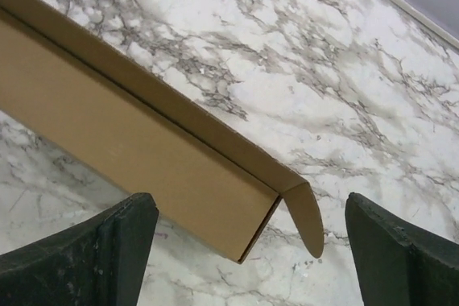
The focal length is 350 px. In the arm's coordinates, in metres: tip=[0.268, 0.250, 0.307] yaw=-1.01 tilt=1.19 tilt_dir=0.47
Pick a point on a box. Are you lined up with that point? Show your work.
Box: pixel (21, 54)
Going straight down, the gripper lands at: (220, 228)
Gap right in the image ≈ -0.149 m
Gap up in the image ≈ 0.120 m
Image right, in the arm's axes = (cos(yaw), sin(yaw)) = (cos(-1.01), sin(-1.01)) = (0.532, -0.847)
Image up, in the arm's axes = (-sin(yaw), cos(yaw)) = (0.847, 0.532)
Move = gap right * image right + gap up * image up = -0.149 * (0.532, -0.847) + 0.120 * (0.847, 0.532) = (0.022, 0.190) m
Target = tip + move = (0.268, 0.250) + (0.022, 0.190) = (0.290, 0.440) m
Distance to move = sqrt(0.022^2 + 0.190^2) = 0.191 m
Lined up (within 0.02 m)? 0.191 >= 0.02, so no
